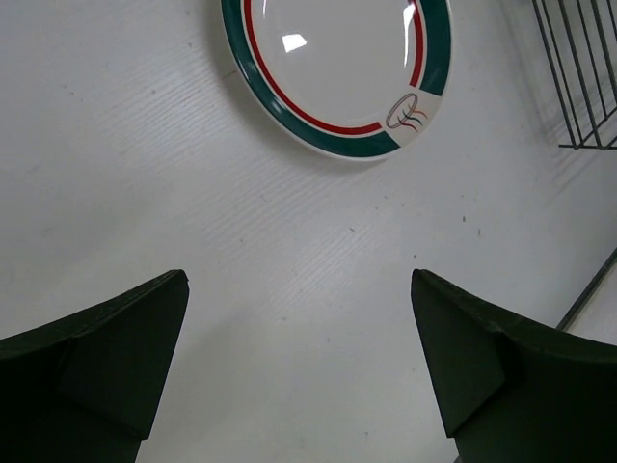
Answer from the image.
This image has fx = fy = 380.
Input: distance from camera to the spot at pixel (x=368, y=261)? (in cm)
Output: The spot at pixel (x=368, y=261) sits about 31.7 cm away.
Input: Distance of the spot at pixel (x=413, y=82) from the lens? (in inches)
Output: 12.4 in.
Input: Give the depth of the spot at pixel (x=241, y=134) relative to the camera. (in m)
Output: Around 0.260 m.
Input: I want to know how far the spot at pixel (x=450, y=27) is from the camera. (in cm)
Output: Maybe 31.3 cm.
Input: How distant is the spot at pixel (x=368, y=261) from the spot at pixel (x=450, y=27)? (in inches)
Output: Estimated: 8.2 in.
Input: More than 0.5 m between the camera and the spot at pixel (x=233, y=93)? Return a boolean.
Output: false
